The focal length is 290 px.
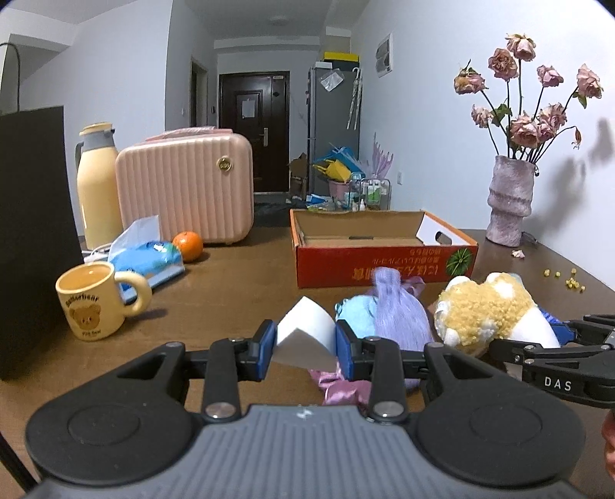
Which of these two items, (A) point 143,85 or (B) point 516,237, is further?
(A) point 143,85

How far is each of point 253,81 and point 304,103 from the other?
92.6 cm

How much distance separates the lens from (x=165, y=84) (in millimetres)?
2110

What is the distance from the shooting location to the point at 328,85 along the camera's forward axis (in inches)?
104.74

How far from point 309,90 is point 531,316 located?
3149mm

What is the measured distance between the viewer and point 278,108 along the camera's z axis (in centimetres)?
426.7

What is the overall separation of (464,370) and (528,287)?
1.725ft

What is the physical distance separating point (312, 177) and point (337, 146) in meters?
0.434

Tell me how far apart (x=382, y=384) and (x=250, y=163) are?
55.8cm

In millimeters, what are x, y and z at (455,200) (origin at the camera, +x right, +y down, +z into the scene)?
(731, -277, 1257)

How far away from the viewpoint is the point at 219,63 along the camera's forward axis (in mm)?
3785

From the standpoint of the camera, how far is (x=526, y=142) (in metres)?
0.435

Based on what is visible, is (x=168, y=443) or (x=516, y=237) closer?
(x=168, y=443)

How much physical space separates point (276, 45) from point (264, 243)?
4.502 m

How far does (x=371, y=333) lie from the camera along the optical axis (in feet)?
0.826

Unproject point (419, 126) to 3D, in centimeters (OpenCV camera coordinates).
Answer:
(70.3, -81.2, 156.0)

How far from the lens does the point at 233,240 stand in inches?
23.38

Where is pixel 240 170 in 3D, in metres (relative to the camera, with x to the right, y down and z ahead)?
(-0.129, -0.169, 0.538)

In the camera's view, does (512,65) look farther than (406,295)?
Yes

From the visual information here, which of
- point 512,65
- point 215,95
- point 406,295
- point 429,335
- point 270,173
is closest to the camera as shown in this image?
point 429,335

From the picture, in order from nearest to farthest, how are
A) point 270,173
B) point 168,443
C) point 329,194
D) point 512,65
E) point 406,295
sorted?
point 168,443 < point 406,295 < point 512,65 < point 329,194 < point 270,173

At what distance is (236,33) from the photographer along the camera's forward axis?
3298mm

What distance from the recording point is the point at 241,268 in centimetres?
50.5
